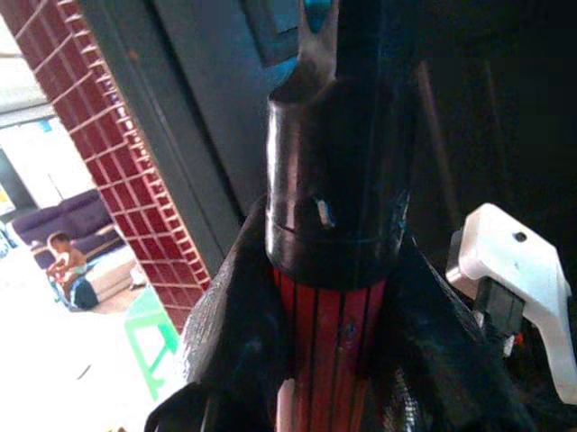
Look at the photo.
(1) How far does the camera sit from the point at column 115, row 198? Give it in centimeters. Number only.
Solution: 58.7
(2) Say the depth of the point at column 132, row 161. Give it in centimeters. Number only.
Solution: 53.2
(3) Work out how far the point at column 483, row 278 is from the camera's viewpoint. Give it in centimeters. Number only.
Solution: 14.7
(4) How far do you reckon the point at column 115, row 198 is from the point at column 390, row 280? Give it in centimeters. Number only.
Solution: 60.2
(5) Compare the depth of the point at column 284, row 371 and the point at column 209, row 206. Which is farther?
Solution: point at column 209, row 206
